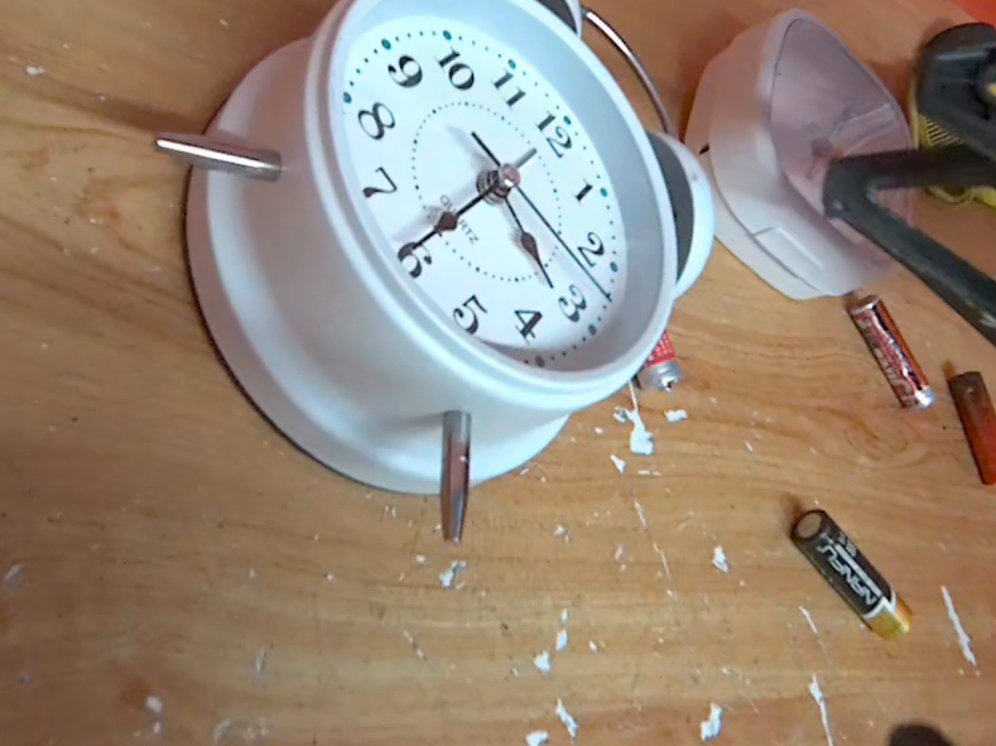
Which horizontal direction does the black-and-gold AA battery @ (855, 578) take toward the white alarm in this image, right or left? left
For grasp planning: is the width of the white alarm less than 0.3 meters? yes
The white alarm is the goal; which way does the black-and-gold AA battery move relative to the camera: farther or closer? closer
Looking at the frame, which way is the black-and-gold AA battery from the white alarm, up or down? down
